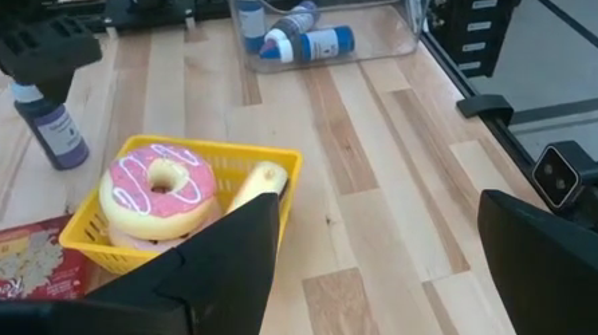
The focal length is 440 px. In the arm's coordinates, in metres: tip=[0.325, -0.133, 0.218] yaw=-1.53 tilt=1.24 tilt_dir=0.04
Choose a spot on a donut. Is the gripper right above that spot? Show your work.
Donut: pixel (158, 185)
Going straight down, the gripper lands: below the picture
Gap right in the picture: about -0.157 m
Gap up in the picture: about 0.163 m
Picture right, in the arm's axes = (cos(yaw), sin(yaw)) = (cos(-1.53), sin(-1.53)) = (0.041, -0.999)
Picture up, in the arm's axes = (-sin(yaw), cos(yaw)) = (0.999, 0.041)
Move = gap right * picture right + gap up * picture up = -0.157 * (0.041, -0.999) + 0.163 * (0.999, 0.041) = (0.156, 0.164) m
Goal = tip + move = (0.325, -0.133) + (0.156, 0.164) = (0.481, 0.031) m
Distance to move = sqrt(0.156^2 + 0.164^2) = 0.226 m
Lined up (within 0.02 m)? 0.226 >= 0.02, so no
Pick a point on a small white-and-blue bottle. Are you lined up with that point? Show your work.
Small white-and-blue bottle: pixel (251, 10)
Going straight down, the gripper lands: below the picture
Gap right in the picture: about -0.121 m
Gap up in the picture: about 0.409 m
Picture right, in the arm's axes = (cos(yaw), sin(yaw)) = (cos(-1.53), sin(-1.53)) = (0.041, -0.999)
Picture up, in the arm's axes = (-sin(yaw), cos(yaw)) = (0.999, 0.041)
Move = gap right * picture right + gap up * picture up = -0.121 * (0.041, -0.999) + 0.409 * (0.999, 0.041) = (0.404, 0.138) m
Goal = tip + move = (0.325, -0.133) + (0.404, 0.138) = (0.729, 0.005) m
Distance to move = sqrt(0.404^2 + 0.138^2) = 0.427 m
Lined up (within 0.02 m)? 0.427 >= 0.02, so no
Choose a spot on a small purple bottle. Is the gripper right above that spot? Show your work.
Small purple bottle: pixel (44, 115)
Going straight down, the gripper lands: below the picture
Gap right in the picture: about -0.278 m
Gap up in the picture: about 0.233 m
Picture right, in the arm's axes = (cos(yaw), sin(yaw)) = (cos(-1.53), sin(-1.53)) = (0.041, -0.999)
Picture up, in the arm's axes = (-sin(yaw), cos(yaw)) = (0.999, 0.041)
Move = gap right * picture right + gap up * picture up = -0.278 * (0.041, -0.999) + 0.233 * (0.999, 0.041) = (0.221, 0.287) m
Goal = tip + move = (0.325, -0.133) + (0.221, 0.287) = (0.546, 0.154) m
Distance to move = sqrt(0.221^2 + 0.287^2) = 0.362 m
Lined up (within 0.02 m)? 0.362 >= 0.02, so no
